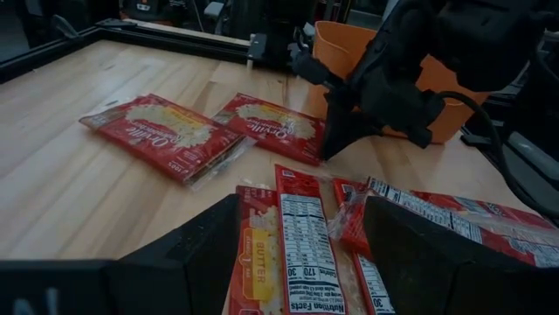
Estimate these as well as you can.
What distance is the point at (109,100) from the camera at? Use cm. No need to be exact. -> Close to 40 cm.
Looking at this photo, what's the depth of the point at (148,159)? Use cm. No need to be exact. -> 29 cm from the camera.
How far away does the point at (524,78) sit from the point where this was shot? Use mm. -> That's 645 mm.
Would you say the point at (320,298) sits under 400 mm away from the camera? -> yes
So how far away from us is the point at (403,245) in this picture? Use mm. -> Its depth is about 78 mm.
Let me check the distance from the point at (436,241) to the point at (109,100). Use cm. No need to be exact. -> The distance is about 44 cm.
